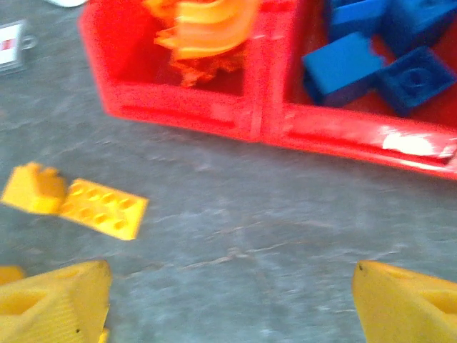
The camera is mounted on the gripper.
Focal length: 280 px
Listing them left to right as the camera sees them, which should I name first, the small yellow sloped plastic brick at (33, 189) or the yellow plastic block-shaped lego at (113, 212)? Format: JSON
Answer: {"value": "the small yellow sloped plastic brick"}
Suppose the small yellow sloped plastic brick at (33, 189) and the yellow plastic block-shaped lego at (113, 212) switched positions. On which side of the small yellow sloped plastic brick at (33, 189) would the yellow plastic block-shaped lego at (113, 212) then be, left or right? Format: JSON
Answer: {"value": "left"}
